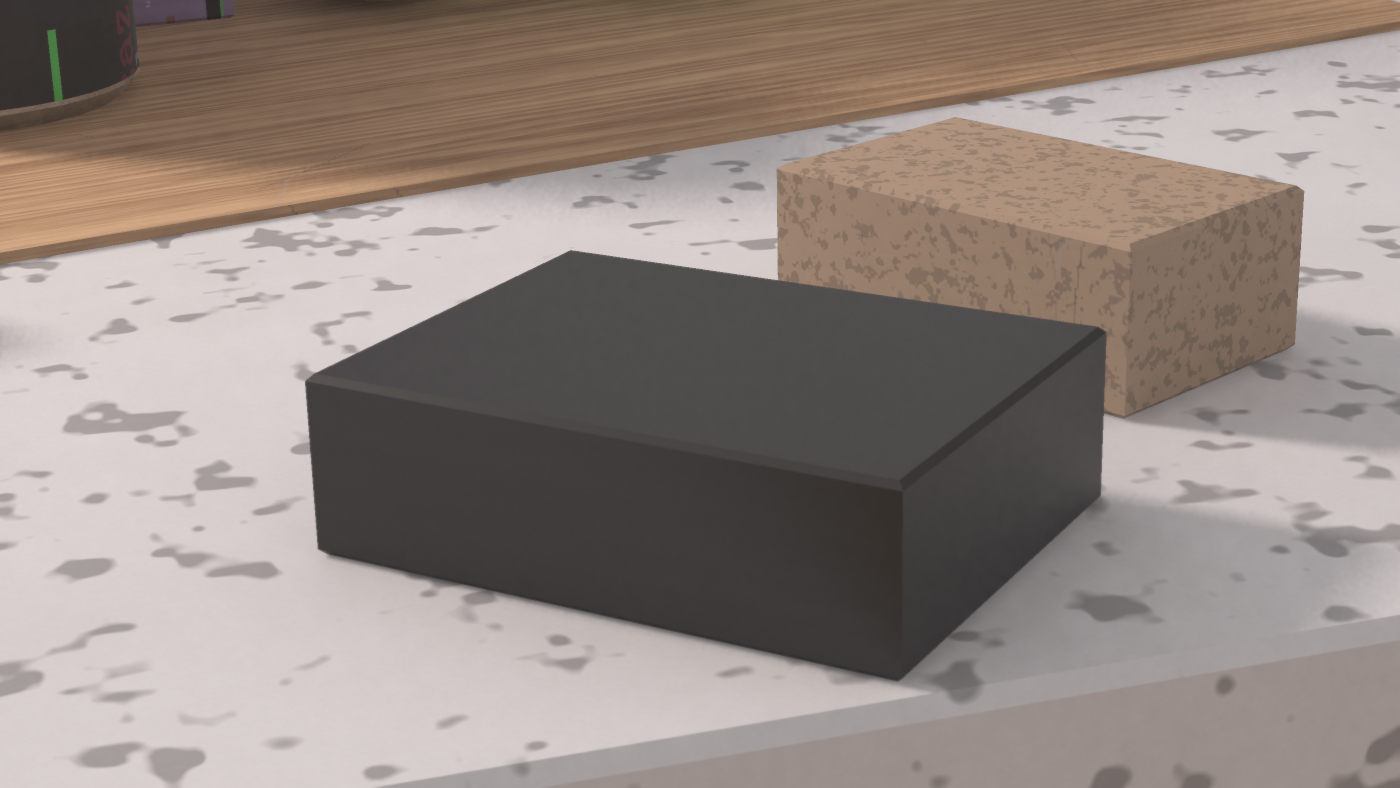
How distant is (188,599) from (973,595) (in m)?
0.088

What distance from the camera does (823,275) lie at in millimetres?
369

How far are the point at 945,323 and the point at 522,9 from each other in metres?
0.314

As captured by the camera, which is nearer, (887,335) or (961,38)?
(887,335)

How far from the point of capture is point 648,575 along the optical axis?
27.6 cm

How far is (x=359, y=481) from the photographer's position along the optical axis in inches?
11.51

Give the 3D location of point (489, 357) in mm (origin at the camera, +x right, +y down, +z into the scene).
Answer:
(-24, -4, 296)

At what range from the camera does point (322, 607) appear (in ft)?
0.936

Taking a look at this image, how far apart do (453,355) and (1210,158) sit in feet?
0.689

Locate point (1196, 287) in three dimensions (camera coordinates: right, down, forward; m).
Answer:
(0.066, -0.014, 0.341)

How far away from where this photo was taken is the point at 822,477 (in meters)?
0.261

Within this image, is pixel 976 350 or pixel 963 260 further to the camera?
pixel 963 260

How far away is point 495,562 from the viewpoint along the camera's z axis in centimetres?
28.6

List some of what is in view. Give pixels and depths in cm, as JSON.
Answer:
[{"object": "box", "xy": [1057, 244], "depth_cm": 33.6}]

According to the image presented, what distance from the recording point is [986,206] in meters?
0.347

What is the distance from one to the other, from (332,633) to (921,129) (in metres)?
0.148

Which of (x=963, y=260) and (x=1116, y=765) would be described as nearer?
(x=1116, y=765)

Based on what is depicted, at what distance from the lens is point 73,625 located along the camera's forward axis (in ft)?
0.925
